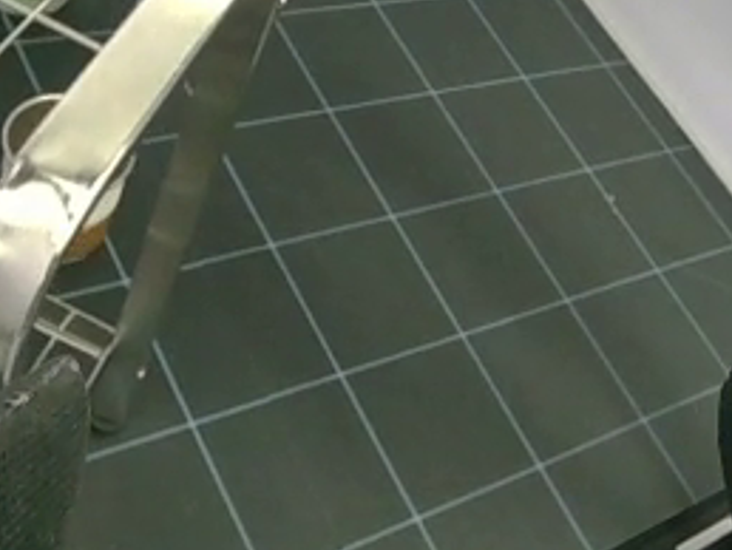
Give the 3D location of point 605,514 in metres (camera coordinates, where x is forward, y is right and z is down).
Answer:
(0.763, 0.165, 0.164)

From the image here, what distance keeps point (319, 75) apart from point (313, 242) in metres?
0.173

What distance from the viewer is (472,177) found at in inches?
35.68

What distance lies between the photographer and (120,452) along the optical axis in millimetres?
673

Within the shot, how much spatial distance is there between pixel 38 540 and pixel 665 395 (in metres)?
0.767

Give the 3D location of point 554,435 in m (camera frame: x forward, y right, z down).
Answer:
(0.786, 0.134, 0.113)

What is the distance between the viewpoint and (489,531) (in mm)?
725

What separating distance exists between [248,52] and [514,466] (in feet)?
1.383

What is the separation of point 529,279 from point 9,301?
0.647m

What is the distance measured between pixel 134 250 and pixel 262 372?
0.120 meters

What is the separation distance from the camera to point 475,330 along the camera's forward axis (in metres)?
0.816

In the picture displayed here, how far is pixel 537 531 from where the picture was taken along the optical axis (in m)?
0.738

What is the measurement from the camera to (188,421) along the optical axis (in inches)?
27.50

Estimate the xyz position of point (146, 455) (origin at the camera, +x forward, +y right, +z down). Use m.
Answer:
(0.676, -0.130, 0.107)

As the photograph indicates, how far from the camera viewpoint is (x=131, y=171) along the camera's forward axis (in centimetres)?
79.0

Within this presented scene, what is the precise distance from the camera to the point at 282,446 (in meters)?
0.710

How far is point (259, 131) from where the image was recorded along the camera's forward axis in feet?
2.804

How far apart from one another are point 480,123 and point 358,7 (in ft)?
0.500
